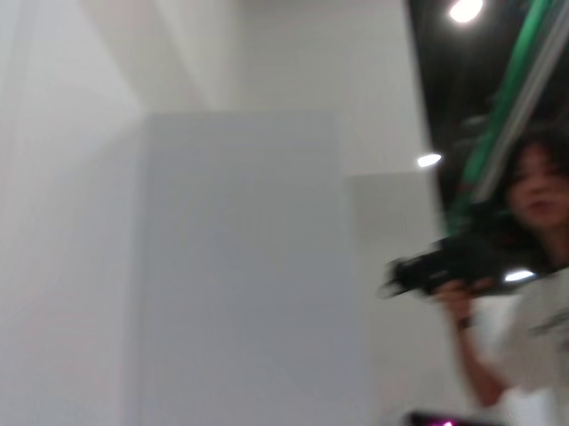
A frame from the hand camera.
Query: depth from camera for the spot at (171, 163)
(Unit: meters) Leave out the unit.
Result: 1.060
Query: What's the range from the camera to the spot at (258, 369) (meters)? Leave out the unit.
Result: 0.895
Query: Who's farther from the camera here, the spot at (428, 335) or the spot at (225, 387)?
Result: spot at (428, 335)
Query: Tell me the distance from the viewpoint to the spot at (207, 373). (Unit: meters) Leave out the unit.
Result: 0.898
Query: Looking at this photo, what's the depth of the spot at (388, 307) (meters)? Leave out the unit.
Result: 1.811
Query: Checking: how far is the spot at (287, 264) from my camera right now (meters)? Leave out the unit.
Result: 0.963
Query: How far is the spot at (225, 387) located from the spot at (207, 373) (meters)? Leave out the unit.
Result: 0.038
